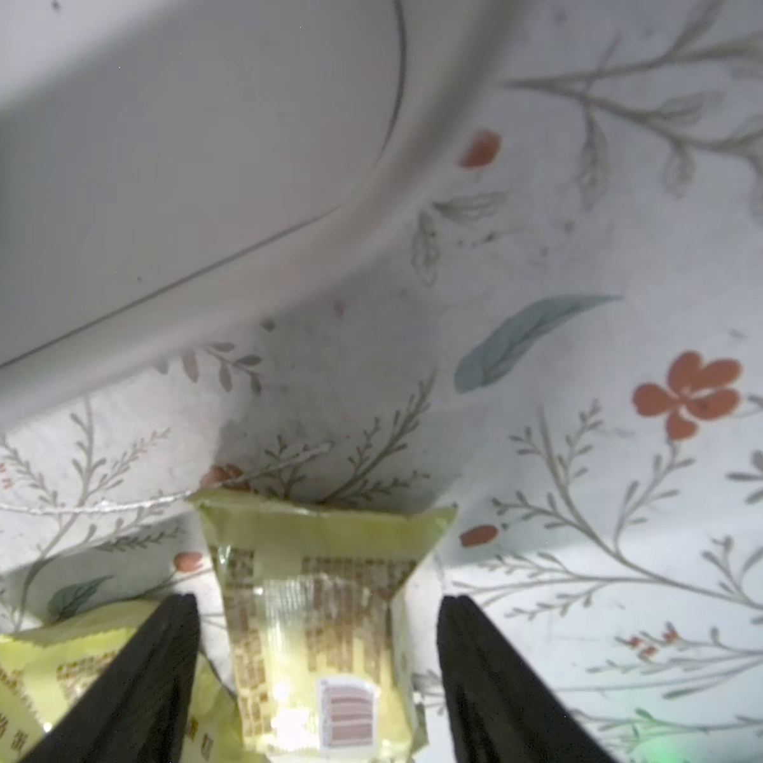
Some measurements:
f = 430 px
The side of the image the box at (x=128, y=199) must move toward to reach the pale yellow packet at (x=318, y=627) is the right.
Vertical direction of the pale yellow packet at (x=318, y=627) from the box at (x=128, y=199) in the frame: down
